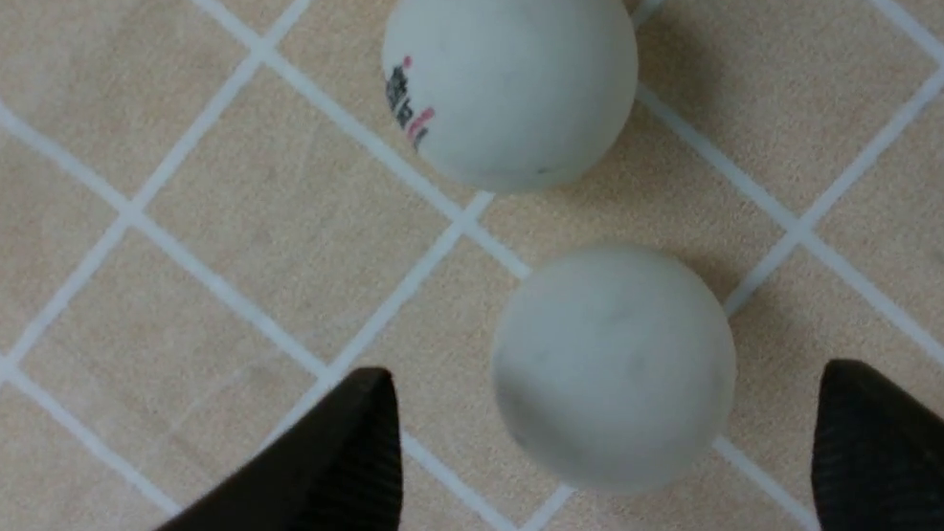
Query: To drag the plain white ball at pixel (615, 363) across to the logo ball at pixel (509, 62), does it go up or down in the image?
[1] down
[2] up
Result: 2
Query: Which way, right or left, should the plain white ball at pixel (615, 363) be shifted to be centred horizontally in the image?
[1] left
[2] right
Result: 1
Query: Is the plain white ball at pixel (615, 363) over 6 centimetres wide?
[1] No
[2] Yes
Result: 1
